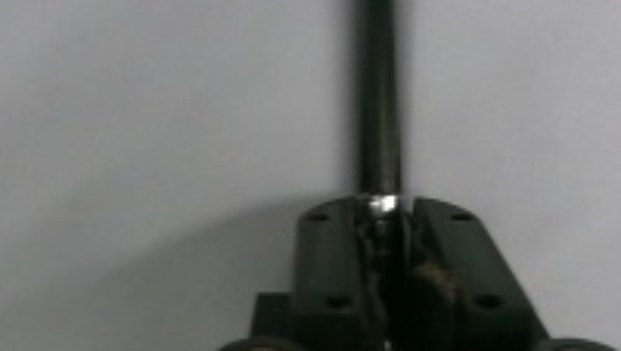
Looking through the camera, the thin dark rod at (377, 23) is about 0.107 m away.
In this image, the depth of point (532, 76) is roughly 0.109 m.
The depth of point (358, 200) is 0.101 m.
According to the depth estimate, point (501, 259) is 0.080 m from the camera.
